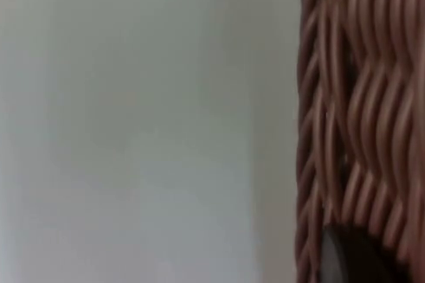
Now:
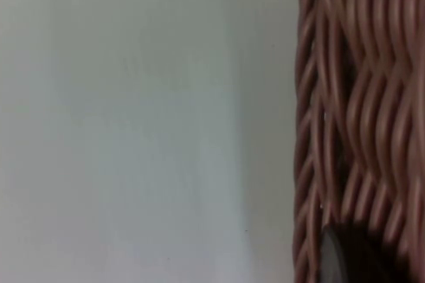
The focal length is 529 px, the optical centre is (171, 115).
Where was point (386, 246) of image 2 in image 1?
on the gripper
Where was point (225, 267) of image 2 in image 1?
out of view
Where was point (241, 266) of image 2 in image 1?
out of view
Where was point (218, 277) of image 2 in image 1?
out of view
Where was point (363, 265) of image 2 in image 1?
on the gripper
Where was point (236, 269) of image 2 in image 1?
out of view
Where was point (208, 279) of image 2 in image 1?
out of view
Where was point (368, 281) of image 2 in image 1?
on the gripper
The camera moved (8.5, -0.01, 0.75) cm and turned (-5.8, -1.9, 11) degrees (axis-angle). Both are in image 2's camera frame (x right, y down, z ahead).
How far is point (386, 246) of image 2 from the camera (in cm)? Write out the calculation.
In image 1: it moves with the camera, so can't triangulate
Estimated depth ~ 12.3 cm
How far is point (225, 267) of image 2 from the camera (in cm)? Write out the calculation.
In image 1: out of view, so can't triangulate
Estimated depth ~ 24.2 cm
